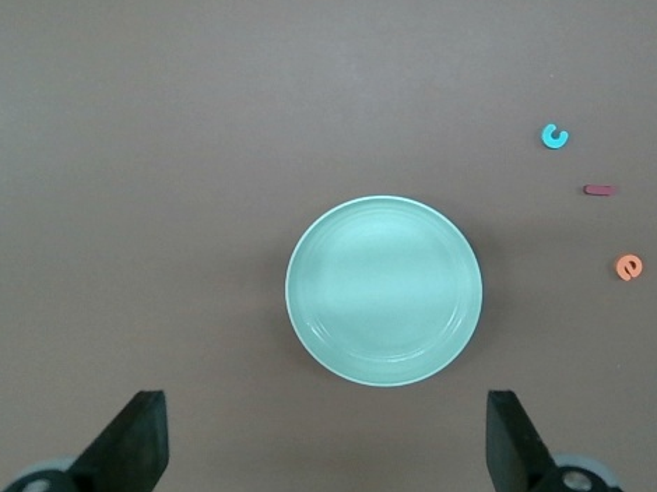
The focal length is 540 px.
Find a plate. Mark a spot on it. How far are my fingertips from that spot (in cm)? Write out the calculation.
Where the fingertips would meet: at (328, 402), depth ≈ 16.4 cm
Plate: at (383, 278), depth ≈ 56.1 cm
Forward = object depth - fingertip depth = 56.1 - 16.4 = 39.7 cm
Right of the fingertips ≈ 3.3 cm
Down from the fingertips ≈ 2.1 cm
Straight-line distance = sqrt(forward^2 + right^2 + down^2) = sqrt(39.7^2 + 3.3^2 + 2.1^2) = 39.9 cm
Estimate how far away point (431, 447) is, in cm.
58.4
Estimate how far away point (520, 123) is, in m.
0.542
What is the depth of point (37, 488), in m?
0.102
